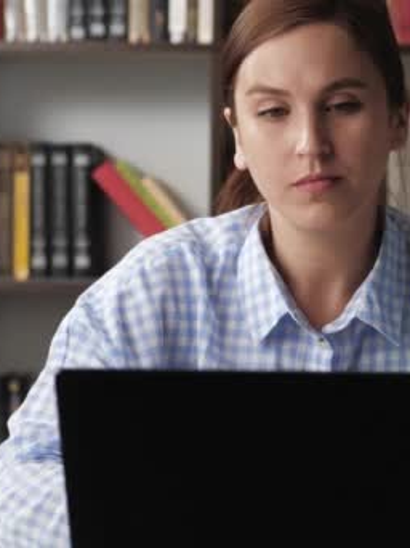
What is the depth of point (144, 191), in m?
2.916
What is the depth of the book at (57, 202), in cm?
283.6
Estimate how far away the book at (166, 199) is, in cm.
292.4
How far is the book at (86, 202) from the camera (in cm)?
284.6
